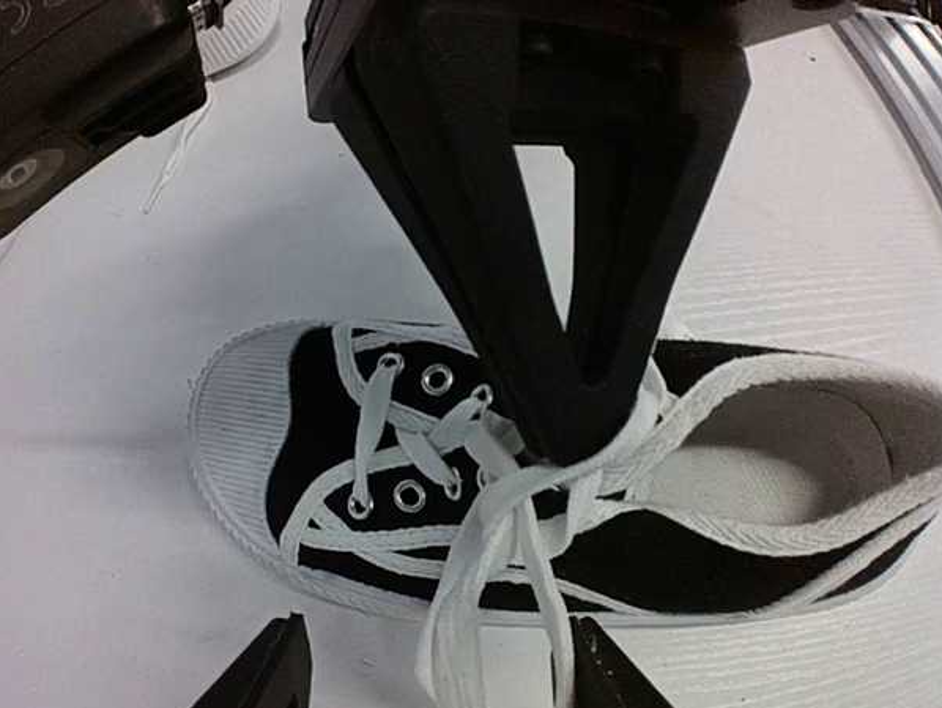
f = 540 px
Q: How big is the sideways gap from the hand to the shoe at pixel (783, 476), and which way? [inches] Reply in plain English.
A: That's 4.0 inches to the right.
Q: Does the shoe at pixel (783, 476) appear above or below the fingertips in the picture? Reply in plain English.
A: The shoe at pixel (783, 476) appears above the fingertips in the picture.
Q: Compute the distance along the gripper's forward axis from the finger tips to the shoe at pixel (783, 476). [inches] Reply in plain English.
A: Roughly 1.8 inches ahead of the tips.
